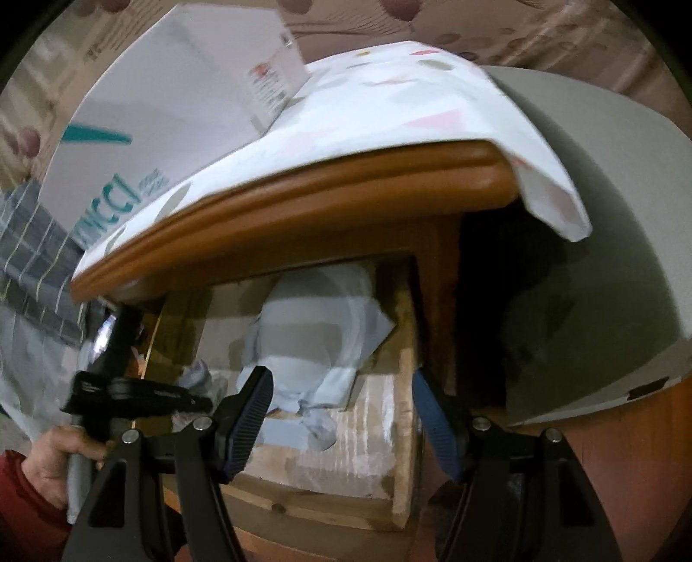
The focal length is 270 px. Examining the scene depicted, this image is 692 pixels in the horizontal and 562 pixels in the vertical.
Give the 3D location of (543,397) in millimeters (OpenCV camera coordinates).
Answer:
(199, 98, 194)

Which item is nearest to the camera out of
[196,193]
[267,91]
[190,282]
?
[196,193]

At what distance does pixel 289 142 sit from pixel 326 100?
63 millimetres

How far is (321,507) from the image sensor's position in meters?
0.17

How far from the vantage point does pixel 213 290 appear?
0.42 m

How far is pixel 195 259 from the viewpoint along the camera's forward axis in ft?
0.42

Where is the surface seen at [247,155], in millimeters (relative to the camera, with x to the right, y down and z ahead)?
(-51, -77, 123)

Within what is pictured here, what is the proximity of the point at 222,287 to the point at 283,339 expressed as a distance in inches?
8.59

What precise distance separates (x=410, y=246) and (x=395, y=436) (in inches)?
7.06

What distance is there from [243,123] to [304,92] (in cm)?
9.9

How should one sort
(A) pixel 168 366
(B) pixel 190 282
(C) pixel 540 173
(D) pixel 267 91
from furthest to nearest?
1. (A) pixel 168 366
2. (B) pixel 190 282
3. (D) pixel 267 91
4. (C) pixel 540 173

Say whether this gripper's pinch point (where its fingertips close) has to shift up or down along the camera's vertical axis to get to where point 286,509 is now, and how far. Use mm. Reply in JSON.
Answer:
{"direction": "down", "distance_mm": 133}

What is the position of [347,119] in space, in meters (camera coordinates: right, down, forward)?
(0.003, -0.086, 0.107)

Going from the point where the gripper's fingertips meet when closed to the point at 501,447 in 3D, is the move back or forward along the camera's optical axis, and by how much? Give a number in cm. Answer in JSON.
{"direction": "back", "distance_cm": 6.9}

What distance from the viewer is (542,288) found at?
0.20m

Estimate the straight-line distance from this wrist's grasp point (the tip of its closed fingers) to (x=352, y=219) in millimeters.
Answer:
73

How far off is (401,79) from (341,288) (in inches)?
7.28

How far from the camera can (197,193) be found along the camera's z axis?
118mm

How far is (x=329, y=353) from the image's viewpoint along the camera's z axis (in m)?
0.25

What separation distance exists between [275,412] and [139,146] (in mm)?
293

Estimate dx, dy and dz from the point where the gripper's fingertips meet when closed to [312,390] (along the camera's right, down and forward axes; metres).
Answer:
(-0.032, 0.061, 0.141)

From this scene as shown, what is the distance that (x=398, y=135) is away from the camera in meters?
0.08

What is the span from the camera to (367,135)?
0.291 ft

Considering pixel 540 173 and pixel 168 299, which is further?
pixel 168 299

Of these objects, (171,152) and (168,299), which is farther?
(168,299)

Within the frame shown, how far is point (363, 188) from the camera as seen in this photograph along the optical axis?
0.299 ft

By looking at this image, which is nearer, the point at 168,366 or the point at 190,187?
the point at 190,187
